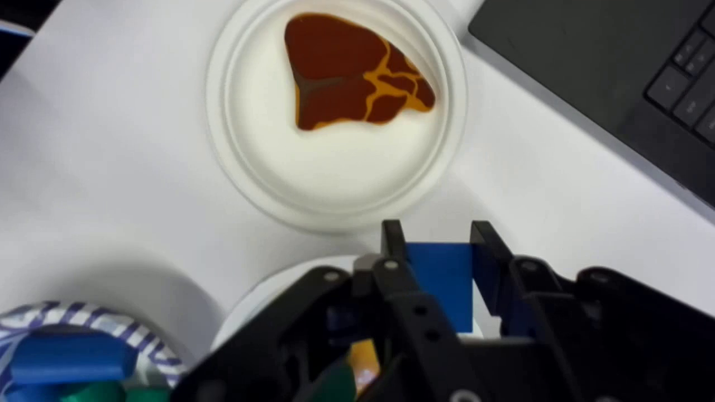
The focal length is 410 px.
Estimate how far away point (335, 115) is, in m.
0.25
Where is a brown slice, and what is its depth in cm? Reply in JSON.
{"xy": [338, 62], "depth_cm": 24.6}
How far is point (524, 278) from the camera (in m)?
0.12
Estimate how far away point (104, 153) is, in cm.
25.4
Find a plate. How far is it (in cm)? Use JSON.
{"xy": [335, 173], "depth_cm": 26.3}
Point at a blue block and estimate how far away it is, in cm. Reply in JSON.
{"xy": [444, 287], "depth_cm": 16.9}
